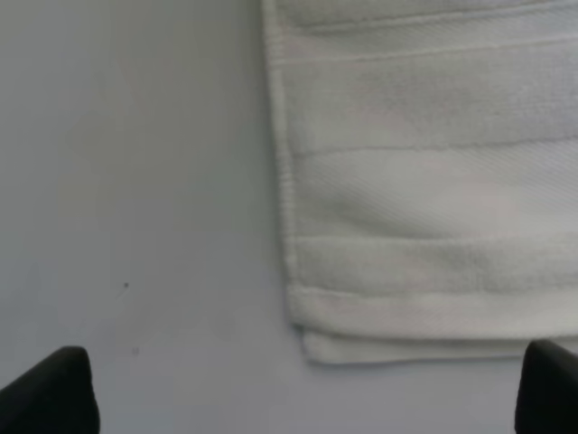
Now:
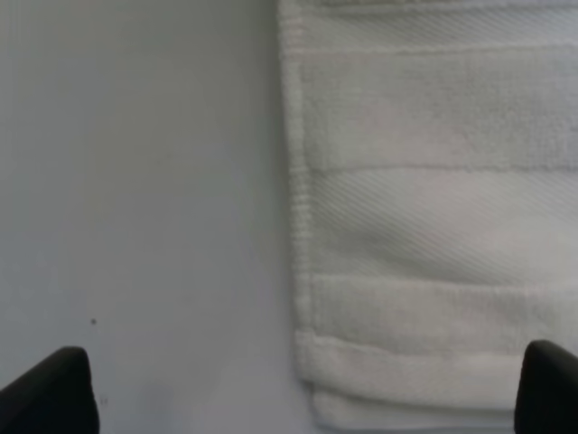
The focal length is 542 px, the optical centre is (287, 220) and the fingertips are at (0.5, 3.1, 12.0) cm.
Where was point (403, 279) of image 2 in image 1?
[368, 237]
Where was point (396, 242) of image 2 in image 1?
[361, 208]
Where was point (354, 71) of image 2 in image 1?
[324, 75]
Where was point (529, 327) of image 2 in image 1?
[468, 271]
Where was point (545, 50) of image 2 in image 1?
[471, 52]
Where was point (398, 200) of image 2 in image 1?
[362, 174]
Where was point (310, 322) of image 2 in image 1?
[297, 276]
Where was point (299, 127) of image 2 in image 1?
[283, 120]
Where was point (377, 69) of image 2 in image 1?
[342, 73]
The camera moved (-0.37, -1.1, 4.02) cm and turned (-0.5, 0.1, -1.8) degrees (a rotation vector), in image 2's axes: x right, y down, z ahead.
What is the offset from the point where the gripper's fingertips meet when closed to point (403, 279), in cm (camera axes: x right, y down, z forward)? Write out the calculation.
Match in image 1: (368, 237)
Lens distortion: small
With the camera's turn undone = (368, 237) rotated by (0.5, -0.1, 1.8) degrees = (367, 235)
Parallax in y = 235 - 279 = -44 px
Pixels from centre = 235 - 220 = 15 px
Depth = (focal length * move down - pixels from centre * move ahead) / parallax = (542 * (-1.1) - 15 * 4.02) / (-44) = (-596.2 - 60.3) / (-44) = -656.5 / (-44) = 14.9 cm
Right of the camera = (x - centre x) * depth / focal length = (403 - 287) * 14.9 / 542 = 3.2 cm
Down from the camera = (y - centre y) * depth / focal length = (279 - 220) * 14.9 / 542 = 1.6 cm
Offset = (right, down, depth) - fingertips = (3.2, 1.6, 14.9) - (0.5, 3.1, 12.0) = (2.7, -1.5, 2.9) cm
Between the fingers? no
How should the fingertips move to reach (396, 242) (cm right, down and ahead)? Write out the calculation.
Match in image 1: (361, 208)
Lens distortion: small
With the camera's turn undone = (361, 208) rotated by (0.5, -0.1, 1.8) degrees = (360, 206)
Parallax in x = 360 - 396 = -36 px
Pixels from centre = 360 - 287 = 73 px
Depth = (focal length * move right - pixels from centre * move ahead) / parallax = (542 * (-0.37) - 73 * 4.02) / (-36) = (-200.54 - 293.46) / (-36) = -494 / (-36) = 13.7 cm
Right of the camera = (x - centre x) * depth / focal length = (396 - 287) * 13.7 / 542 = 2.8 cm
Down from the camera = (y - centre y) * depth / focal length = (242 - 220) * 13.7 / 542 = 0.6 cm
Offset = (right, down, depth) - fingertips = (2.8, 0.6, 13.7) - (0.5, 3.1, 12.0) = (2.3, -2.5, 1.7) cm
Between the fingers? no
